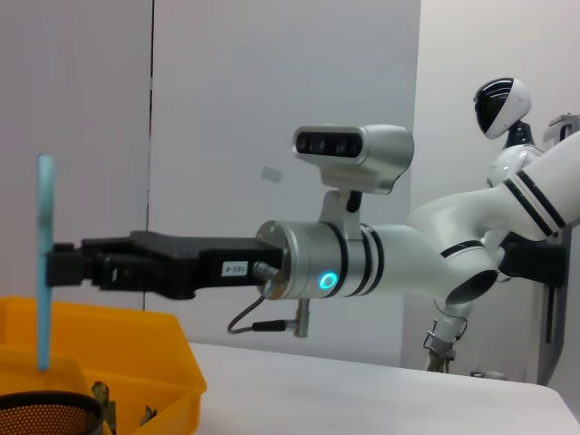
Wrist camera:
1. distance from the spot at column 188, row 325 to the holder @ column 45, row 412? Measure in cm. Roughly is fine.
51 cm.
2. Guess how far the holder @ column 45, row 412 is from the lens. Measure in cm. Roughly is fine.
34 cm.
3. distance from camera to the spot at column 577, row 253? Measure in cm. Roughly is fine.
177 cm.
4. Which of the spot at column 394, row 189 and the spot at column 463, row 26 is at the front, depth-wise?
The spot at column 394, row 189.
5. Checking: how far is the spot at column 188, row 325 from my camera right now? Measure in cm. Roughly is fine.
85 cm.
